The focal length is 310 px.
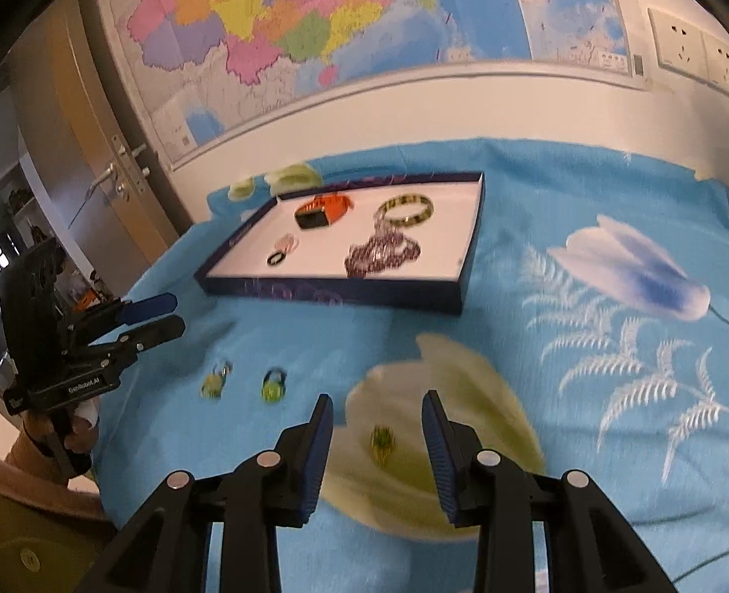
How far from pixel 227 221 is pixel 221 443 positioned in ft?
1.453

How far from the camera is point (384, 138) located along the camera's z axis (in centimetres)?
41.0

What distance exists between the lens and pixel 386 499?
0.128 m

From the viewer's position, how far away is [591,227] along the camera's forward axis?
0.751ft

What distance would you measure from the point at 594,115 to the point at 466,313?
330 mm

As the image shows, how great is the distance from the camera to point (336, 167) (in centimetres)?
45.3

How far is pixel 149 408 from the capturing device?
227mm

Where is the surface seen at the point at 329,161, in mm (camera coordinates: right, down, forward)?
(-56, -218, 456)

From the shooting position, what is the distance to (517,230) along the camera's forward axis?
0.253 metres

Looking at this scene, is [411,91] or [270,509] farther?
[411,91]

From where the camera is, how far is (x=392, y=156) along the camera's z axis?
405 mm

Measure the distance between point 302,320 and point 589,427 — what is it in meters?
0.220

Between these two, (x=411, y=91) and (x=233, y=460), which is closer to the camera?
(x=233, y=460)

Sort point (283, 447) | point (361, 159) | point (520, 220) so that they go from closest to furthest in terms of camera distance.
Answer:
point (283, 447)
point (520, 220)
point (361, 159)

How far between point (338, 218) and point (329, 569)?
344 mm

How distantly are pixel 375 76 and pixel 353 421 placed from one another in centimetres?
41.8

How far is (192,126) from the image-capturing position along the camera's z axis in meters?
0.508

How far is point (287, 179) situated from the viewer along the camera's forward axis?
1.650ft

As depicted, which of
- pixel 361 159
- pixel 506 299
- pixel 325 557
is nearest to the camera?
pixel 325 557

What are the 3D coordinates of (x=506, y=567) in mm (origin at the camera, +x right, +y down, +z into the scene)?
(26, 49, 35)

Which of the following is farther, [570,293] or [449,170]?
[449,170]

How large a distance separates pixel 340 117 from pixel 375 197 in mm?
164

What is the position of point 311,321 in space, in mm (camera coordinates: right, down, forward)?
(-43, 20, 245)
